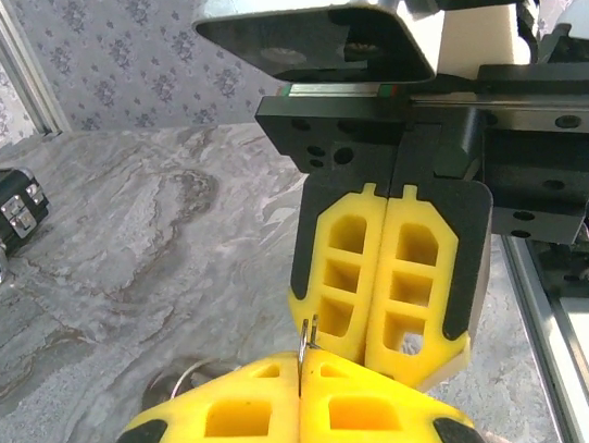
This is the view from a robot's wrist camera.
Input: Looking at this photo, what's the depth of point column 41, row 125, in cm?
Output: 78 cm.
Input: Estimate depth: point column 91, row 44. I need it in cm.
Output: 70 cm.
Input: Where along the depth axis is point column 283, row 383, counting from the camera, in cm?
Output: 8 cm.
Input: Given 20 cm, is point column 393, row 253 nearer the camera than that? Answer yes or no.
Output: Yes.
